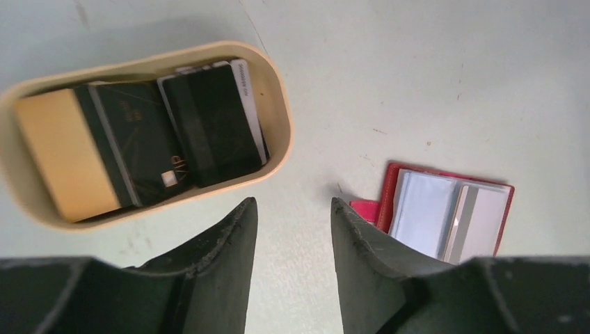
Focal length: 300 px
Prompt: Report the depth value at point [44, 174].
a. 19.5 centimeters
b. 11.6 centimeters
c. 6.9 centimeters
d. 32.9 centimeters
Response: a.

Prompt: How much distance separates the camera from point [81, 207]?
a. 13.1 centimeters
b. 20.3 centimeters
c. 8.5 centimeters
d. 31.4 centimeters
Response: b.

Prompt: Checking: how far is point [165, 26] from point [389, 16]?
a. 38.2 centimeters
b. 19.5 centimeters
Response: b.

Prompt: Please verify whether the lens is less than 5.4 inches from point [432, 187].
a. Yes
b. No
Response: b.

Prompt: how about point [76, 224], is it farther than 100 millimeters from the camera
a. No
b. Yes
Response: b.

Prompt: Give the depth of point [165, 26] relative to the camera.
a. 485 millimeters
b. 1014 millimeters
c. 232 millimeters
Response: c.

